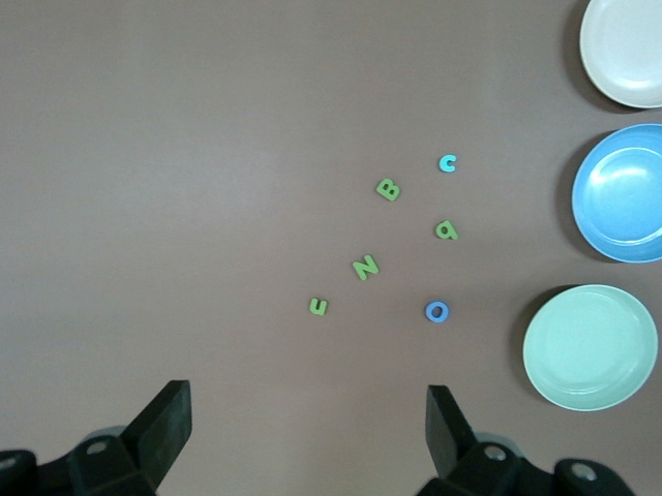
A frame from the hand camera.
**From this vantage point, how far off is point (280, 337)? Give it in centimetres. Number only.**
63.4

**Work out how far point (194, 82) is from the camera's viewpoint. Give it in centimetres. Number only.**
59.0

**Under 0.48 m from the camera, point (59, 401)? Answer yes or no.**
no

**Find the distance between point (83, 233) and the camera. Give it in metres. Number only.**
0.623

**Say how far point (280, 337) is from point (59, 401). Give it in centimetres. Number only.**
38.9

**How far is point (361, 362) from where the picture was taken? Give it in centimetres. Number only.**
63.5

